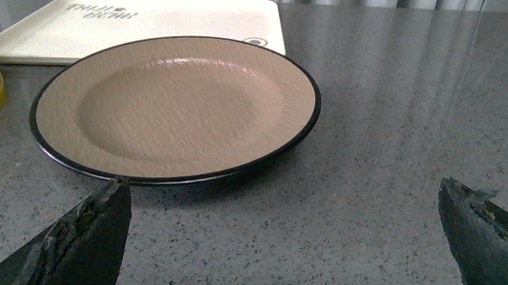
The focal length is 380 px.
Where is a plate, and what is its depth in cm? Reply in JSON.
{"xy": [165, 111], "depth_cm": 32.8}
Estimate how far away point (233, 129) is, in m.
0.30
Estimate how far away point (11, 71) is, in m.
0.44
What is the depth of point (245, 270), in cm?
21.9
